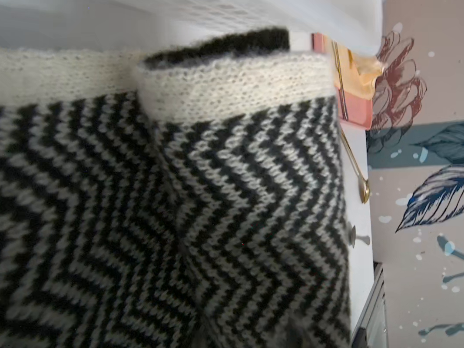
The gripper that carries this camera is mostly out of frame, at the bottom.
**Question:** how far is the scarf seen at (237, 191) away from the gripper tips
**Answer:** 46 mm

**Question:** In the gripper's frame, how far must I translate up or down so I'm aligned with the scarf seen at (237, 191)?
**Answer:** up 44 mm

